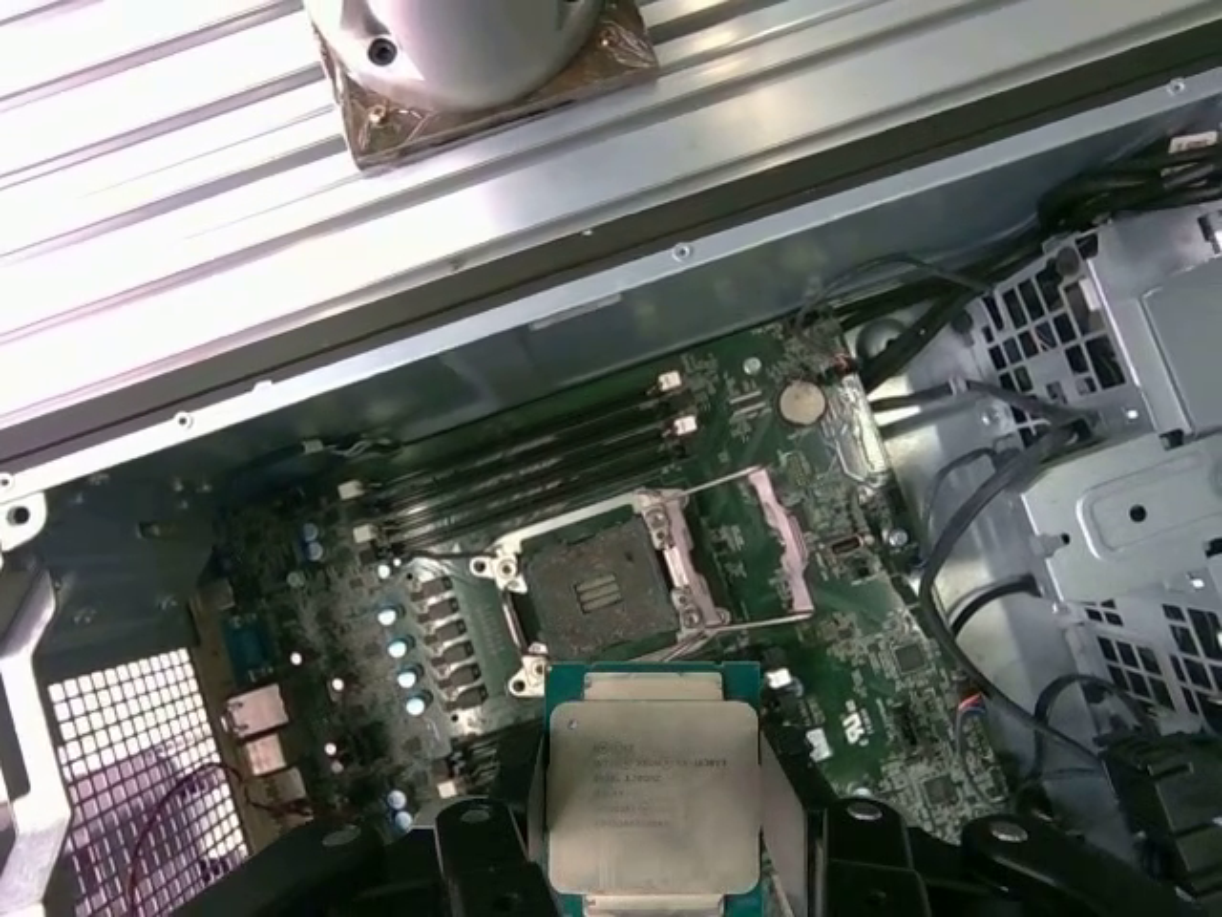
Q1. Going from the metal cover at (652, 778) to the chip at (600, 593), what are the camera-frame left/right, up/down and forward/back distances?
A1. Left 1.2 cm, up 0.7 cm, forward 18.5 cm.

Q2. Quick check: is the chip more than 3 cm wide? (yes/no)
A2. Yes.

